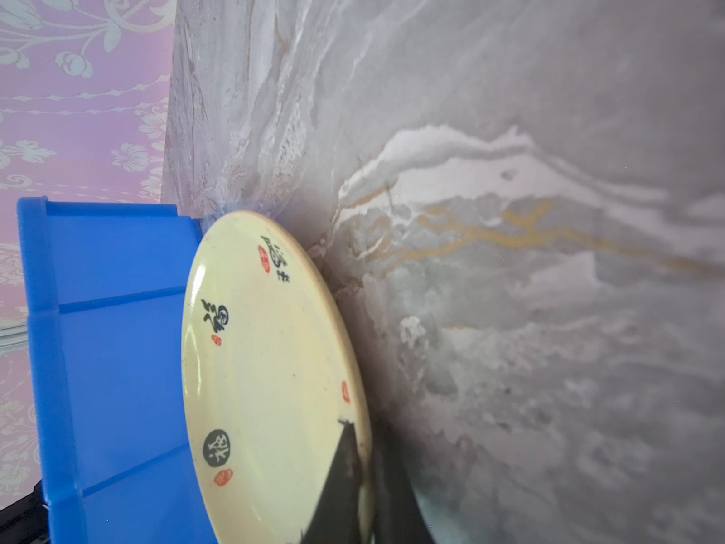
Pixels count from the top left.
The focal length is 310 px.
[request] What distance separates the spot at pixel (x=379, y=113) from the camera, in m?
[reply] 0.080
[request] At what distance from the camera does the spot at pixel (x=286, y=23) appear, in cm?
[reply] 10.9
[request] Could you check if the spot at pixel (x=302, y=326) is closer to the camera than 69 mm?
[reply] no
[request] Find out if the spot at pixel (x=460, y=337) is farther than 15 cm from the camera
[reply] no
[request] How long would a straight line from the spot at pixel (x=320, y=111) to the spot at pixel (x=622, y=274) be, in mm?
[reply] 92
